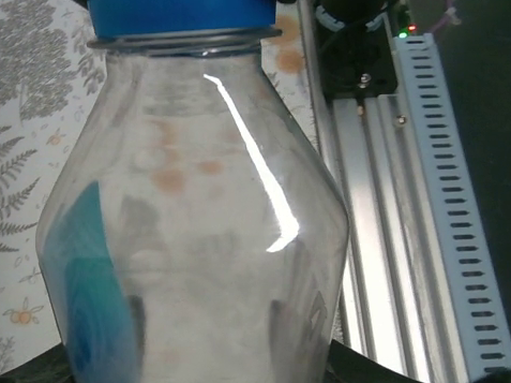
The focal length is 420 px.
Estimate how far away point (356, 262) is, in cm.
35.2
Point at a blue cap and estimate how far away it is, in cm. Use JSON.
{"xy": [119, 15], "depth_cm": 5.9}
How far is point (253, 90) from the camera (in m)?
0.06
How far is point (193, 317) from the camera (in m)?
0.06
